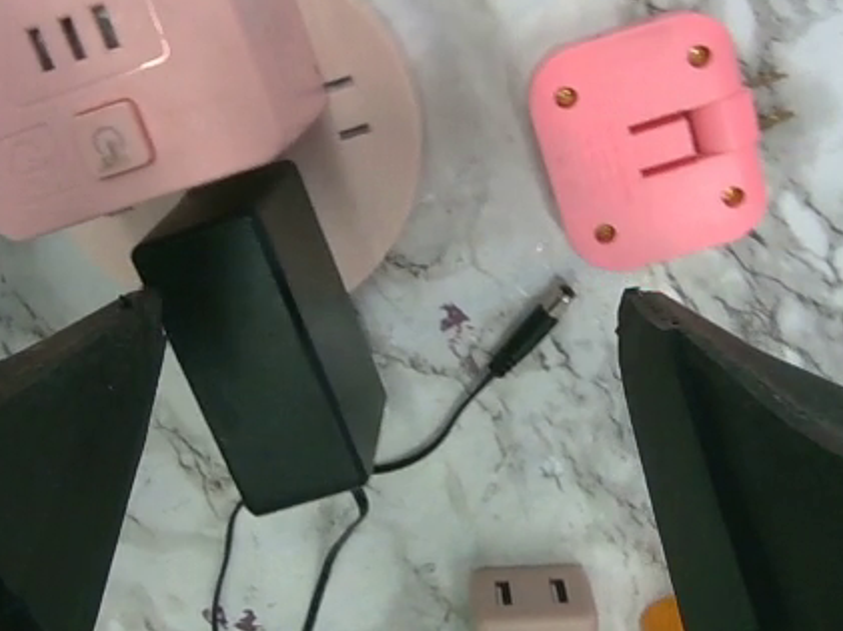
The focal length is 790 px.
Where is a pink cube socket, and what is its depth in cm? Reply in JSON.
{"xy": [93, 31], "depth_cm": 13.7}
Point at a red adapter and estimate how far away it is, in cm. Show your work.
Position in the image: (645, 133)
Edge pixels: (617, 31), (686, 255)
Size in pixels = √((686 - 617)² + (255 - 31)²) = 234 px
Real size ≈ 6.5 cm
Distance = focal length × real size / size in pixels = 790 × 6.5 / 234 = 21.9 cm
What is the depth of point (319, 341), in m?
0.176
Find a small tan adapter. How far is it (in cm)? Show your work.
Position in the image: (535, 617)
Edge pixels: (472, 627), (598, 622)
Size in pixels = √((598 - 472)² + (627 - 622)²) = 126 px
Real size ≈ 4.0 cm
Distance = focal length × real size / size in pixels = 790 × 4.0 / 126 = 25.1 cm
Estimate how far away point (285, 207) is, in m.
0.182
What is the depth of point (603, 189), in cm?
21.6
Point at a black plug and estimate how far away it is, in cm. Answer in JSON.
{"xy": [261, 333], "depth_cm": 16.8}
